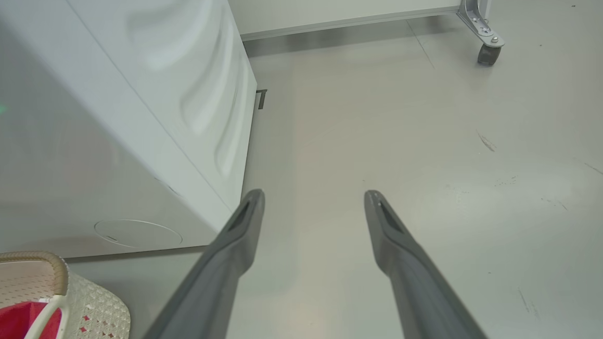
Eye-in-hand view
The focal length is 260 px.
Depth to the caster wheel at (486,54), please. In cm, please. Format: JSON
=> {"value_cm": 55.9}
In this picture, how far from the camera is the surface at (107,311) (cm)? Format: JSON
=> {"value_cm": 30.2}
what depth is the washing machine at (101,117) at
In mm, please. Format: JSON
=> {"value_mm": 185}
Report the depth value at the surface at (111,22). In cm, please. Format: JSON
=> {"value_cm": 20.0}
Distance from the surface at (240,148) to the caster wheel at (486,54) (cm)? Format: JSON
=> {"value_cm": 57.4}
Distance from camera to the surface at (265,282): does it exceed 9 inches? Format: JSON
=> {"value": true}
